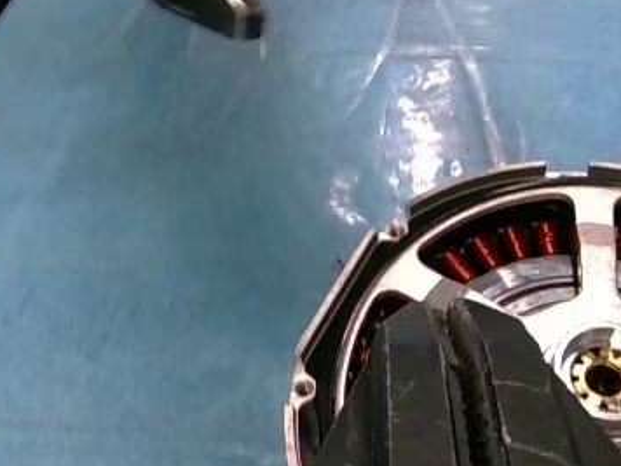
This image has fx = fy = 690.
> How far back from the lens is the spot at column 504, row 194, in cm? Roughly is fine. Return JSON.
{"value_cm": 12}
> How far back from the lens is the spot at column 147, row 297, in cm? Roughly is fine. Return JSON.
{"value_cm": 15}
> How far back from the lens is the spot at column 128, row 435, in cm? Roughly is fine. Return JSON.
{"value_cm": 13}
